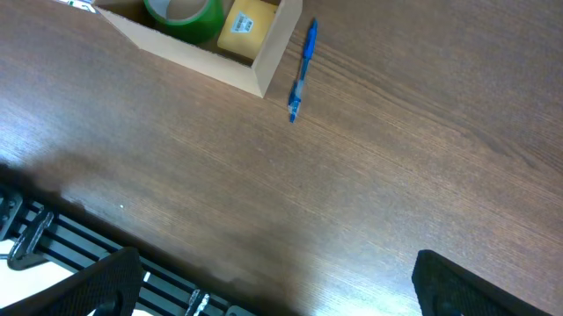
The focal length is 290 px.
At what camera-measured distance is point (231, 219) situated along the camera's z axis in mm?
378

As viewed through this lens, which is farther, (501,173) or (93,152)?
(93,152)

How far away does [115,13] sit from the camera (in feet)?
1.08

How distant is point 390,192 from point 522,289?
20.2cm

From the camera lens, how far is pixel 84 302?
0.07 meters

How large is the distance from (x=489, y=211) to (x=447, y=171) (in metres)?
0.07

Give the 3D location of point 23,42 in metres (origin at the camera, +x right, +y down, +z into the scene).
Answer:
(-0.369, -0.166, 0.408)

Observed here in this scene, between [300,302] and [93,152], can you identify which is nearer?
[300,302]

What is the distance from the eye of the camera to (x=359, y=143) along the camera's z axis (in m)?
0.38

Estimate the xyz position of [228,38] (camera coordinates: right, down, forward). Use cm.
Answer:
(-6.8, -15.9, 38.1)

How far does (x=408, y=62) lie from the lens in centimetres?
38.3

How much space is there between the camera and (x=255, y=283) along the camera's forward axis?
0.37 m

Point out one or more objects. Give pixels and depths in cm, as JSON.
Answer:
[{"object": "box", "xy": [202, 57], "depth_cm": 31.6}, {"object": "blue pen", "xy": [302, 70], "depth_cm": 38.5}]

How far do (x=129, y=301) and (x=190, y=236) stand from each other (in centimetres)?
30.6

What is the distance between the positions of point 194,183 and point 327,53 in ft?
0.83

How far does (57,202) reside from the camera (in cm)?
39.0

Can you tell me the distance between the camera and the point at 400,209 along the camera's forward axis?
37.0 cm
